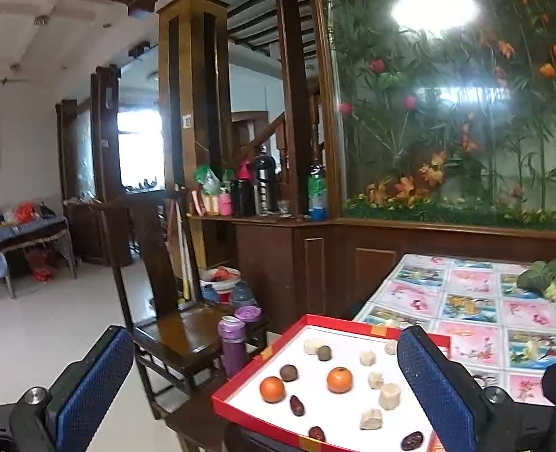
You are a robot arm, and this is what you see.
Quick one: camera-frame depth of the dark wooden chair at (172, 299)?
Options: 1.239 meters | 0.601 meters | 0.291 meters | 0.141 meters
1.239 meters

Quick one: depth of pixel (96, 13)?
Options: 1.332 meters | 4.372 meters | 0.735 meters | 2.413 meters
2.413 meters

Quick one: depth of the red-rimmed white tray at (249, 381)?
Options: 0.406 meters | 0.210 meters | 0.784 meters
0.406 meters

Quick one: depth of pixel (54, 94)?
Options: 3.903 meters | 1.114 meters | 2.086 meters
3.903 meters

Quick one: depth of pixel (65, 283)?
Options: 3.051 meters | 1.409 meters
3.051 meters

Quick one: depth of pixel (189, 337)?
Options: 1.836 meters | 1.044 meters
1.044 meters

